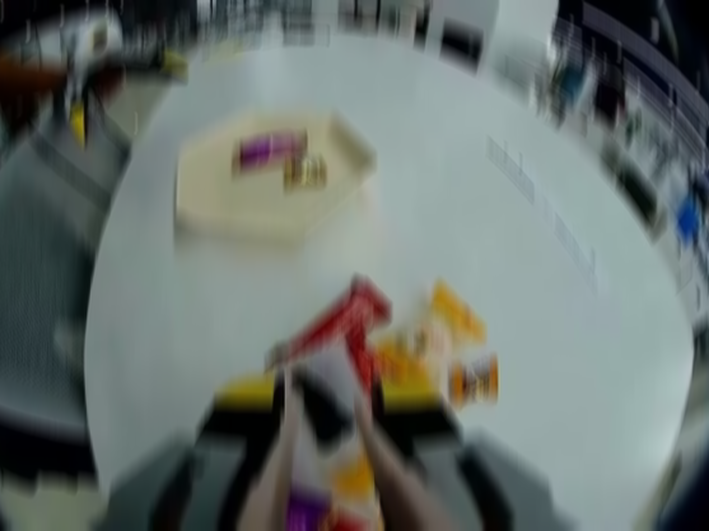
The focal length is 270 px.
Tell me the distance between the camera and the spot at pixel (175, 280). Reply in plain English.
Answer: Relative to the camera, the spot at pixel (175, 280) sits at a depth of 19.1 centimeters.
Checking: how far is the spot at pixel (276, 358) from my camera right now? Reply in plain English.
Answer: In camera coordinates, the spot at pixel (276, 358) has a depth of 16.7 centimeters.
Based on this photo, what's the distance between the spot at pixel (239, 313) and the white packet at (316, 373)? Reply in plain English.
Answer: Measured in 3D, the distance from the spot at pixel (239, 313) to the white packet at (316, 373) is 7.4 centimeters.
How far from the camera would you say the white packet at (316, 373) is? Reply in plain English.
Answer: From where the picture was taken, the white packet at (316, 373) is about 16.1 centimeters away.
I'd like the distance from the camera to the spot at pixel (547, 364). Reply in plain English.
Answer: The camera sees the spot at pixel (547, 364) at a depth of 19.0 centimeters.
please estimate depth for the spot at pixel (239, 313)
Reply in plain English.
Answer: The spot at pixel (239, 313) sits 18.6 centimeters from the camera.
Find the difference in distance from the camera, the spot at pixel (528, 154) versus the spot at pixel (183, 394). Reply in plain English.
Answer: Compared with the spot at pixel (183, 394), the spot at pixel (528, 154) is farther from the lens by 27.0 centimeters.
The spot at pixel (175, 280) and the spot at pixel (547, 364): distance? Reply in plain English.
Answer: From the spot at pixel (175, 280) to the spot at pixel (547, 364) it is 34.3 centimeters.
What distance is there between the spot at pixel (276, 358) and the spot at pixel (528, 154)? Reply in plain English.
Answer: The direct distance between the spot at pixel (276, 358) and the spot at pixel (528, 154) works out to 54.4 centimeters.
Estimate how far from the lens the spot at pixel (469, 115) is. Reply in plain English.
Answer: From the viewpoint of this photo, the spot at pixel (469, 115) is 46.4 centimeters away.
